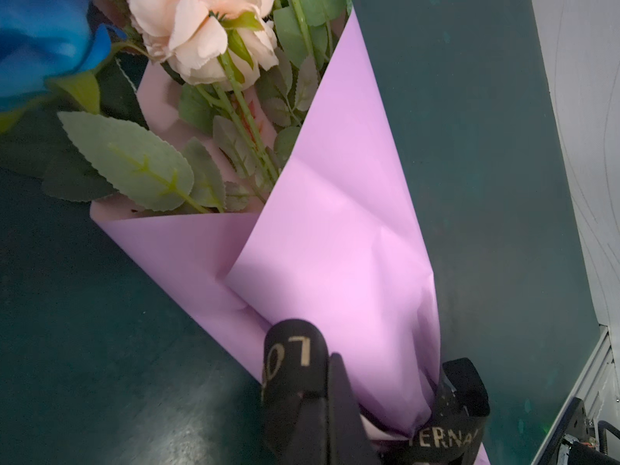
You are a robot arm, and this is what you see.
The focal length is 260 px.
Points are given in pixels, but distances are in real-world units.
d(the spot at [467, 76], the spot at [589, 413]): 58.8 cm
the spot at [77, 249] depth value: 14.7 cm
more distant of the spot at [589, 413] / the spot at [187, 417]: The spot at [589, 413]
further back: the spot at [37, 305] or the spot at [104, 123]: The spot at [37, 305]
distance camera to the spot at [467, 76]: 32.7 cm
